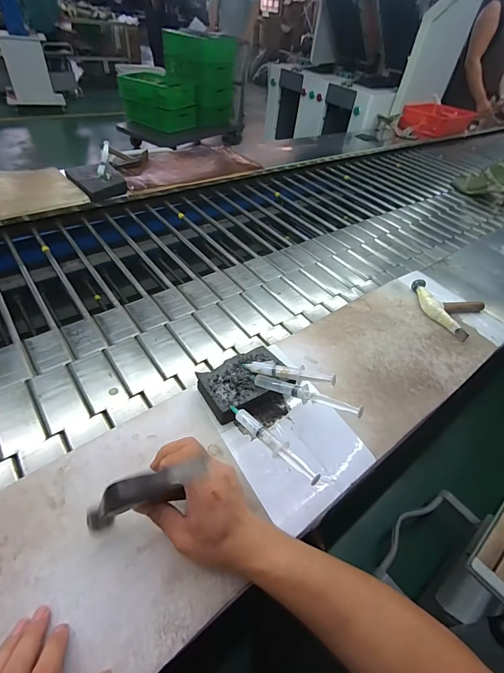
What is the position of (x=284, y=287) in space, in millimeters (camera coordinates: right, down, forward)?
(78, -118, 826)

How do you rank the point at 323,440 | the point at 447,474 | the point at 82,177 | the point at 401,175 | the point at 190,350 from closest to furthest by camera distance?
the point at 323,440
the point at 190,350
the point at 82,177
the point at 447,474
the point at 401,175

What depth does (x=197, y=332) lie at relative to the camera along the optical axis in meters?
0.69

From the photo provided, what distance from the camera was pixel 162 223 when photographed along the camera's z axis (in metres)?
1.00

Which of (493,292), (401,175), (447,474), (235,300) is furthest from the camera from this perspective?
(401,175)

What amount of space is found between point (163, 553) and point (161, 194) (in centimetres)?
102.9

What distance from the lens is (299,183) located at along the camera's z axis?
132.0 centimetres

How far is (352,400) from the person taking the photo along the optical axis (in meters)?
0.55

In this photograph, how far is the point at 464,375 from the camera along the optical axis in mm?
621

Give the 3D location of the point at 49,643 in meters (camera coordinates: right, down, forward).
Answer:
(-0.181, 0.273, 0.303)

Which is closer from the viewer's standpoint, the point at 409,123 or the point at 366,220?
the point at 366,220

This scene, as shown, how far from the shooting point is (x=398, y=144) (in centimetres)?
179.2

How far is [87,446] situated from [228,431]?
188mm

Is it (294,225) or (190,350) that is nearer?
(190,350)

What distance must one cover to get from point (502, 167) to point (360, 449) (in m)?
1.46

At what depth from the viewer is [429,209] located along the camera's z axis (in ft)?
4.23

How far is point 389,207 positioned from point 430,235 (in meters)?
0.20

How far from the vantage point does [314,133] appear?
83.54 inches

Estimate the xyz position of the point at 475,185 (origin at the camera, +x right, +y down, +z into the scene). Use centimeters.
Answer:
(94.1, -63.3, 143.5)

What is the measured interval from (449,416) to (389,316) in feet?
3.12

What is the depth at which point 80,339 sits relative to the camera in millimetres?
646

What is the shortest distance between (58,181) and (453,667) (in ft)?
4.16

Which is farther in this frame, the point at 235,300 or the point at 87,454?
the point at 235,300
